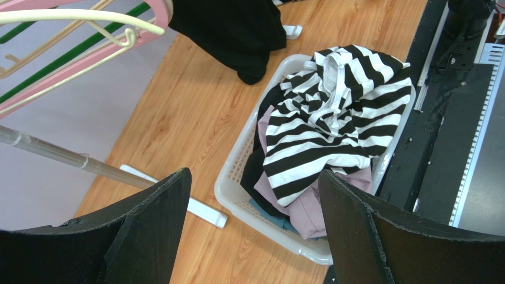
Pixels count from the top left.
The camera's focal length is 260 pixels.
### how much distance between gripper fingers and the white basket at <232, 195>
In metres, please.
0.372

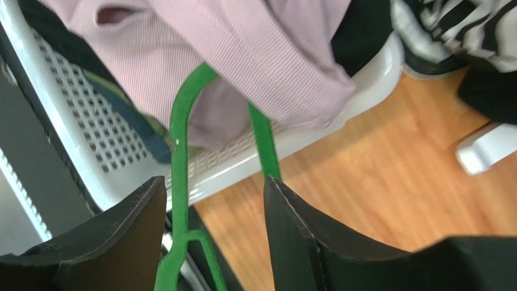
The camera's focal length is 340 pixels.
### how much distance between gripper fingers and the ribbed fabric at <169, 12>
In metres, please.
0.123

